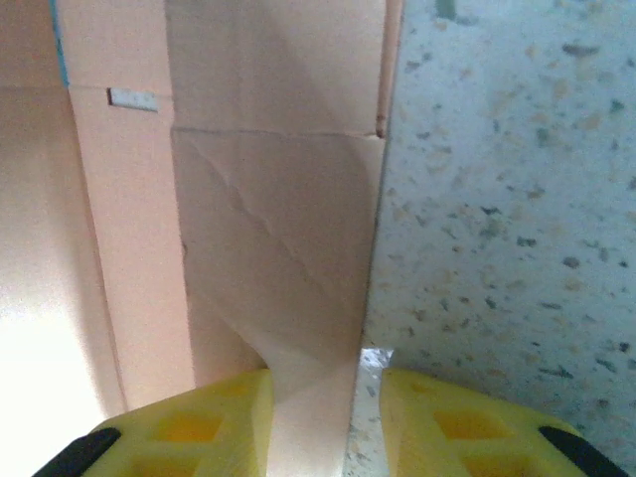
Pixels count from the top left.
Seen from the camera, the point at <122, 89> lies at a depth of 10.4 centimeters.
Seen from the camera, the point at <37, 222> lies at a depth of 12.6 centimeters.
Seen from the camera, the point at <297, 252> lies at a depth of 9.1 centimeters.
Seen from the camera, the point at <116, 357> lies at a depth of 15.9 centimeters.
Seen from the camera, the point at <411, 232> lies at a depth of 7.9 centimeters.
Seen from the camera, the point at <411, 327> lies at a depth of 8.6 centimeters.
